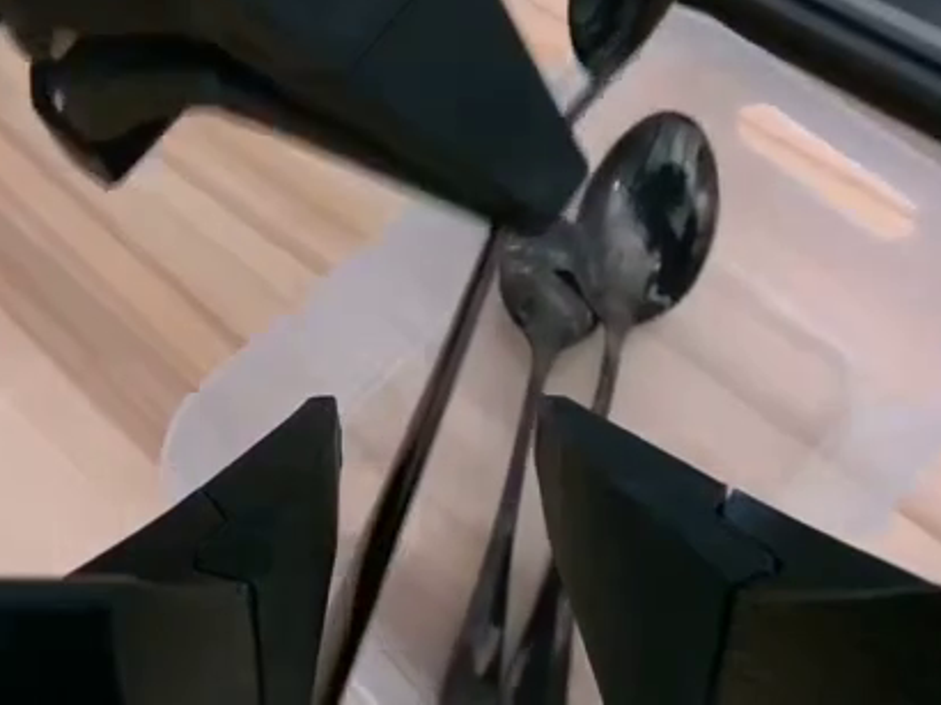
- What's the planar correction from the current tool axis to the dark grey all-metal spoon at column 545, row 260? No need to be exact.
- 47 mm right and 23 mm down
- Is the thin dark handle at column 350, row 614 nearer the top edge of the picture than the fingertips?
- no
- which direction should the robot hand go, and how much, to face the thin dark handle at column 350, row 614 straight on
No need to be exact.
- 19 mm left and 122 mm down
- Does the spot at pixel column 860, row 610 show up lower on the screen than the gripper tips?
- yes
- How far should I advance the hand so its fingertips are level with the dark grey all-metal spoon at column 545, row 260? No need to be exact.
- 149 mm
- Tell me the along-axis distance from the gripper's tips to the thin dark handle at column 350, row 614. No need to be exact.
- 89 mm
